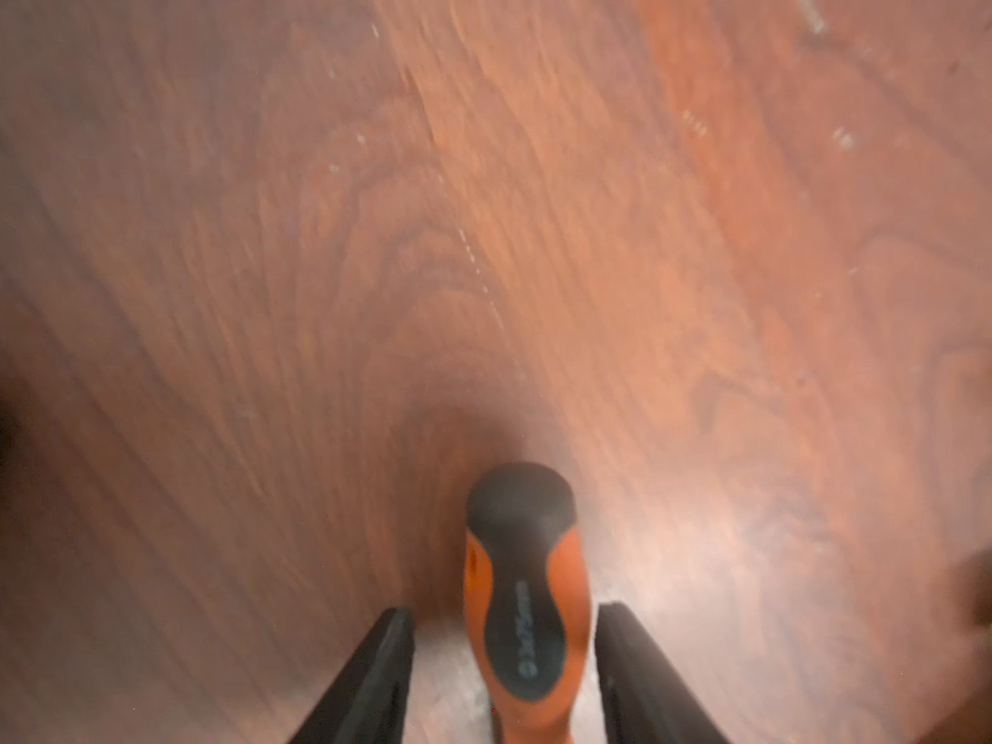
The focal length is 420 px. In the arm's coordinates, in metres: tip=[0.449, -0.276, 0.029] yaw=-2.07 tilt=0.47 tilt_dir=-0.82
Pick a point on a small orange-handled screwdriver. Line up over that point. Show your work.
Small orange-handled screwdriver: at (527, 597)
Going straight down, the gripper lands at: (509, 615)
Offset right in the image ≈ 0.001 m
Offset up in the image ≈ 0.011 m
Image right, in the arm's axes = (cos(yaw), sin(yaw)) = (cos(-2.07), sin(-2.07)) = (-0.479, -0.878)
Image up, in the arm's axes = (-sin(yaw), cos(yaw)) = (0.878, -0.479)
Move = offset right × image right + offset up × image up = 0.001 × (-0.479, -0.878) + 0.011 × (0.878, -0.479) = (0.009, -0.006) m
Target = tip + move = (0.449, -0.276) + (0.009, -0.006) = (0.458, -0.282) m
Length of the move = √(0.009² + (-0.006)²) = 0.011 m
Lined up before moving (within 0.02 m)? 0.011 < 0.02, so yes
